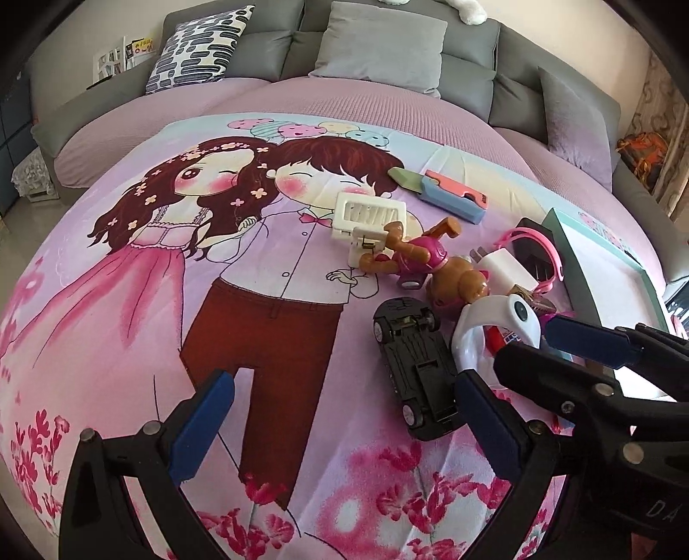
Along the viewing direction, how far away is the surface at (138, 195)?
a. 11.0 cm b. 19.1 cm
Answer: b
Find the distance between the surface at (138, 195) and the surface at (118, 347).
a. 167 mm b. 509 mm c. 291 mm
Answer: a
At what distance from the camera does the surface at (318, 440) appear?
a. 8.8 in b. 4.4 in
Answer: b
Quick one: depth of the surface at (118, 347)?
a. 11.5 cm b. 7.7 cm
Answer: a
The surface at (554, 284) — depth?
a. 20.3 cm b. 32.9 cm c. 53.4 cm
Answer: a
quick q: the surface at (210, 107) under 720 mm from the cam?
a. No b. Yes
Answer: b
